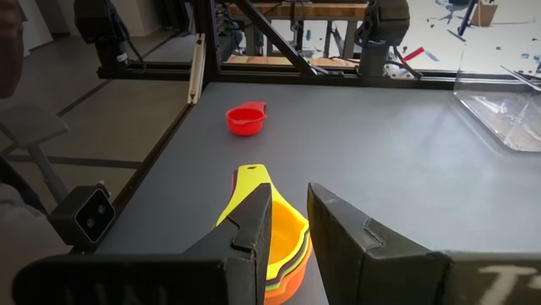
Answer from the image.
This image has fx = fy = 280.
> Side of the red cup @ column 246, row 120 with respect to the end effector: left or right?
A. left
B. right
A.
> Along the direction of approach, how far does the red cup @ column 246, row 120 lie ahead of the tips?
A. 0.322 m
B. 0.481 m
A.
